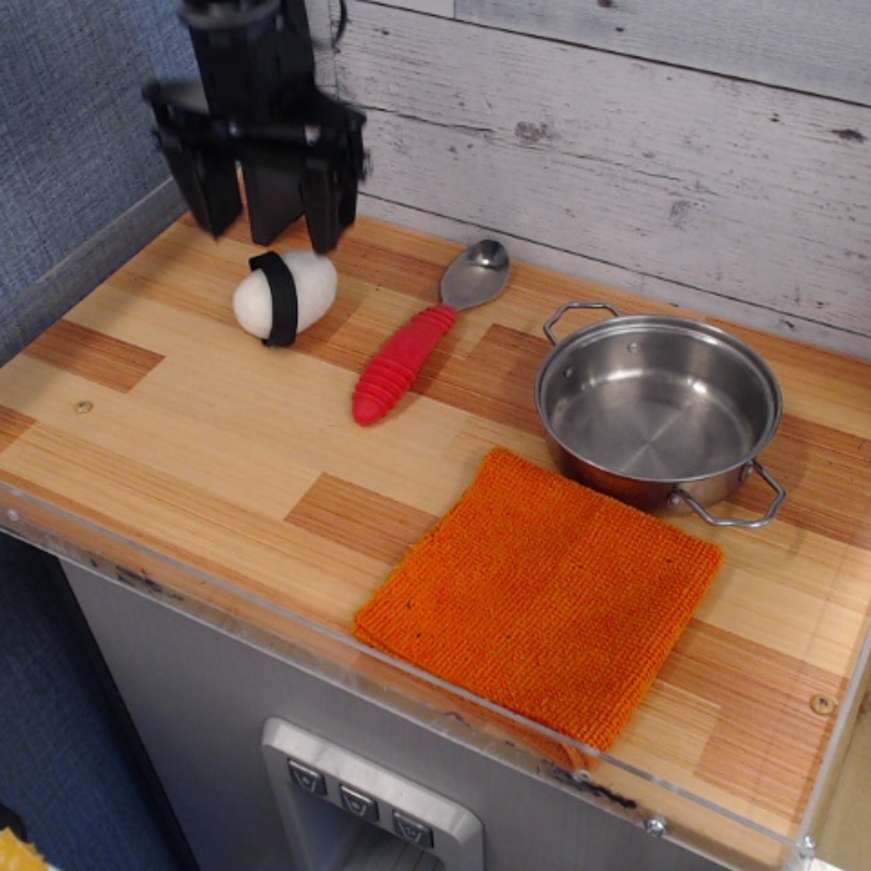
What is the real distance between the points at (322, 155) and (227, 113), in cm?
4.1
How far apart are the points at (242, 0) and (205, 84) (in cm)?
4.3
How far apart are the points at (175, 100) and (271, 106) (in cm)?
4.6
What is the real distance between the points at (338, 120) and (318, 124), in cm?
0.8
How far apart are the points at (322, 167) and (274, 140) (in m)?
0.034
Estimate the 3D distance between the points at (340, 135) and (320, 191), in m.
0.024
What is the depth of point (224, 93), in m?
0.442
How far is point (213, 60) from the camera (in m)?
0.432
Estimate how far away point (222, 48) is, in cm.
42.6
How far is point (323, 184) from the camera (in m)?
0.454
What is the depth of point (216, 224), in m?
0.500
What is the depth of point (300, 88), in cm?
46.1
